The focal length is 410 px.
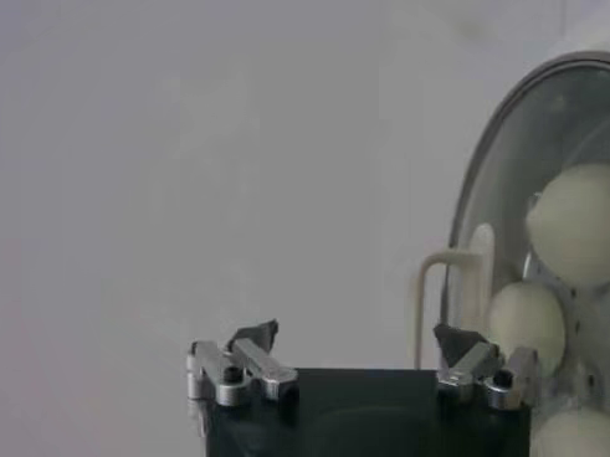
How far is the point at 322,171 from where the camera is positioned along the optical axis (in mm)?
581

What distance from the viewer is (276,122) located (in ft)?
1.916

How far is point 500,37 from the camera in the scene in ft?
1.838

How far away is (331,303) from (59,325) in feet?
1.292

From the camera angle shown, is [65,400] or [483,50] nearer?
[483,50]

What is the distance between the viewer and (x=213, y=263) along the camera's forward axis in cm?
59.4

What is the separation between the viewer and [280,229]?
0.586 metres

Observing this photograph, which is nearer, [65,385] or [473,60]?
[473,60]

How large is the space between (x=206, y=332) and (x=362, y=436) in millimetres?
500

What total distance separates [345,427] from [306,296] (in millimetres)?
450

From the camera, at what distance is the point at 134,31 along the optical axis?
59.6 centimetres

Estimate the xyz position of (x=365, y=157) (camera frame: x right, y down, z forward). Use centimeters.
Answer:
(8.7, -10.1, 57.7)

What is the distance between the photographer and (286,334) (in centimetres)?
58.6

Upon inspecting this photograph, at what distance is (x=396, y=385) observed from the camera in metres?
0.157

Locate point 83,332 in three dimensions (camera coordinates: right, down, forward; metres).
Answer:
(-0.315, 0.149, 0.611)

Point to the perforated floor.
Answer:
(588,224)

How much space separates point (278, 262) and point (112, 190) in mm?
257
